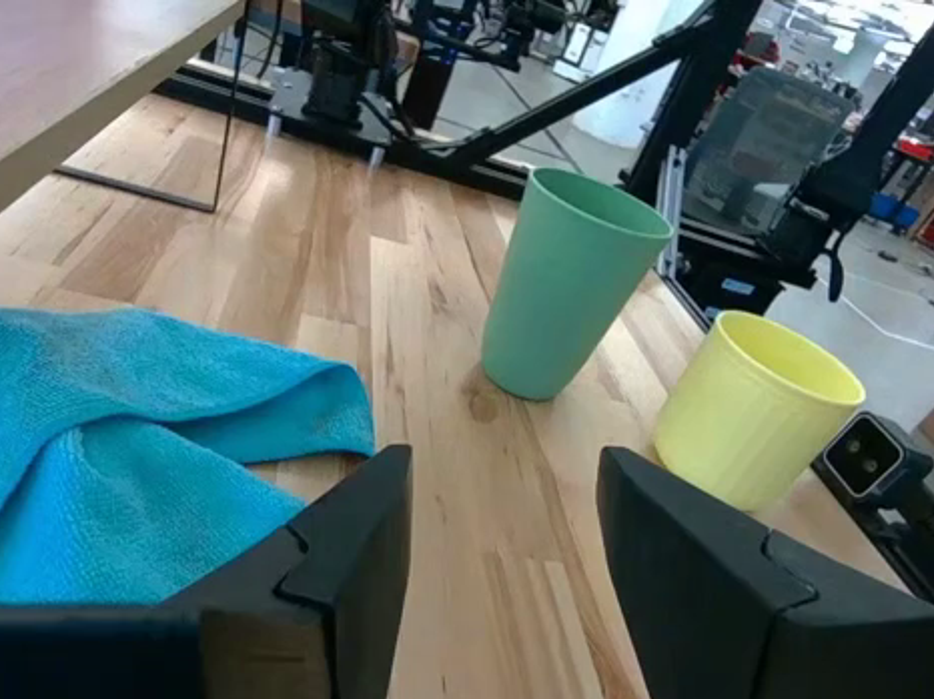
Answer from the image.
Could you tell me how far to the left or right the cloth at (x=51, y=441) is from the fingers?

Left: 0.142 m

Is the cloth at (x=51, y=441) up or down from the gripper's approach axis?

Down

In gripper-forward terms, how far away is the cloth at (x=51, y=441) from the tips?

Approximately 0.091 m

